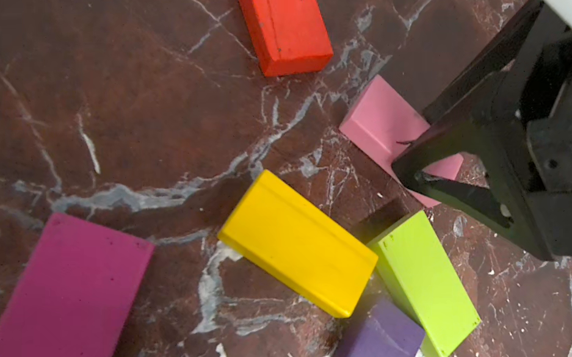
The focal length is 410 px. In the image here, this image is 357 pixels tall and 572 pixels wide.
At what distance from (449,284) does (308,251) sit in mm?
70

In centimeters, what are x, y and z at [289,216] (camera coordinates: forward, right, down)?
(16.5, 0.3, 1.5)

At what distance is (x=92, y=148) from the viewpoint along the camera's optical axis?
167mm

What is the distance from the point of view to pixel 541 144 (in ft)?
0.304

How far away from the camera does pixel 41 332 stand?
13.5cm

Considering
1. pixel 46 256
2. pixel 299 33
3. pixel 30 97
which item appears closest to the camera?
pixel 46 256

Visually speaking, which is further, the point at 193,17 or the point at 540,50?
the point at 193,17

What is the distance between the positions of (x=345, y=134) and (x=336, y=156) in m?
0.011

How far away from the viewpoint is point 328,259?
0.165m

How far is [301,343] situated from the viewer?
16.8 cm

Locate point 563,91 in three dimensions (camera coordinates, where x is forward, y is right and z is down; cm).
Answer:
(9.6, 7.2, -2.2)

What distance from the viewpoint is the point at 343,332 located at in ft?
0.572

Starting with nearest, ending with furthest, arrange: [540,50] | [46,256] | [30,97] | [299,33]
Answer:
[540,50] → [46,256] → [30,97] → [299,33]

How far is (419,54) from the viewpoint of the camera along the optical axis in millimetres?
227

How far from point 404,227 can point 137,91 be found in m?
0.117

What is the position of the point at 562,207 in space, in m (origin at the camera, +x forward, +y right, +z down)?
(0.105, 0.081, 0.007)

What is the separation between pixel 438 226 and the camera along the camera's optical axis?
202 millimetres

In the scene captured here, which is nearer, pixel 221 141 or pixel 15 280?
pixel 15 280

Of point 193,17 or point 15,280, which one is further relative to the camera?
point 193,17

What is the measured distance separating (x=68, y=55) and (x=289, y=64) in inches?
3.05

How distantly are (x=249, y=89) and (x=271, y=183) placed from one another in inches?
1.77

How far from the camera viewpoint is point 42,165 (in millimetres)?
161

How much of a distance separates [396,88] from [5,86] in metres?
0.156
